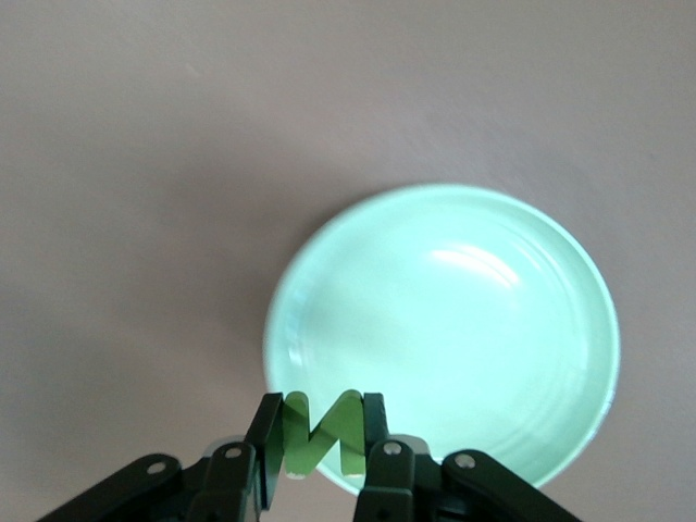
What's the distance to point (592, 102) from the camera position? Around 9 in.
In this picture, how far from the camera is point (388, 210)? Around 9 in.
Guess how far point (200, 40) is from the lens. Around 9 in.
